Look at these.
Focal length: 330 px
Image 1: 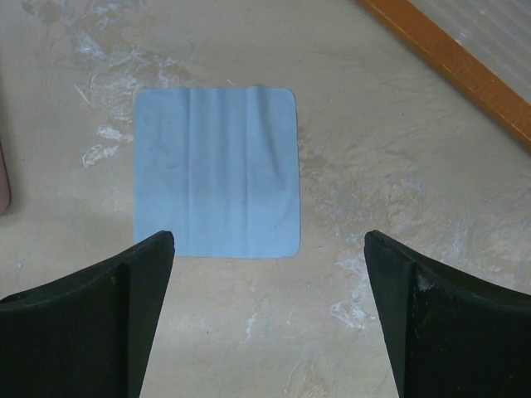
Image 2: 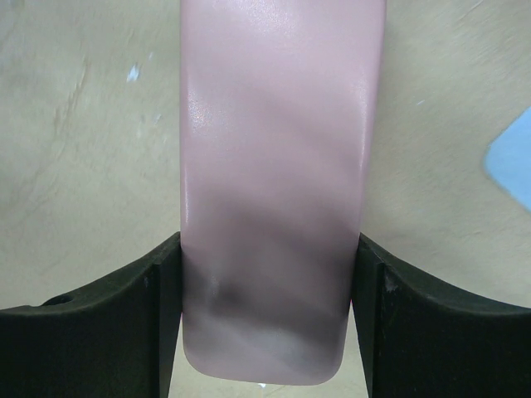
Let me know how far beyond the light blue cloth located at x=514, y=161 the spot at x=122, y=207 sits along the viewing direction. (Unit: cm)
About 2.9 cm.
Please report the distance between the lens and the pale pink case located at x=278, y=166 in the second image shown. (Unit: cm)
About 11.6 cm.
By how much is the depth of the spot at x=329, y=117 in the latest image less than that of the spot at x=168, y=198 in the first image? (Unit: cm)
15.6 cm.
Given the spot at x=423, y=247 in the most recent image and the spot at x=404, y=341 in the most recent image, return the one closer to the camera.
The spot at x=404, y=341 in the most recent image.
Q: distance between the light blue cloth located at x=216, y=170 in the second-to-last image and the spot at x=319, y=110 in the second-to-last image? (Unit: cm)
About 9.5 cm.
